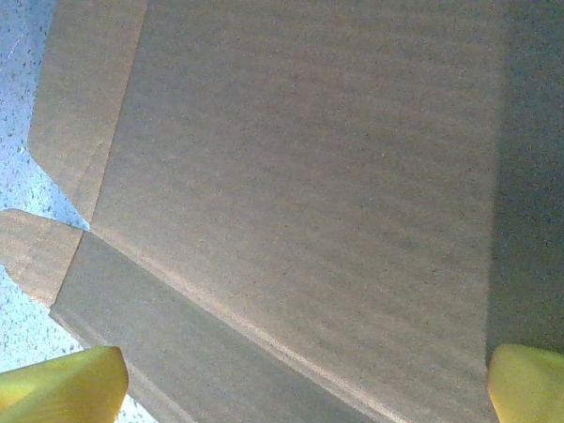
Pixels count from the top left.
What's the end-effector-frame vertical offset between the gripper's line and the cardboard located at (298,194) (millimetres)? -> 28 mm up
Robot, how far forward along the gripper's pointing direction is the cardboard located at (298,194) from your fingertips (millimetres)? -> 48 mm
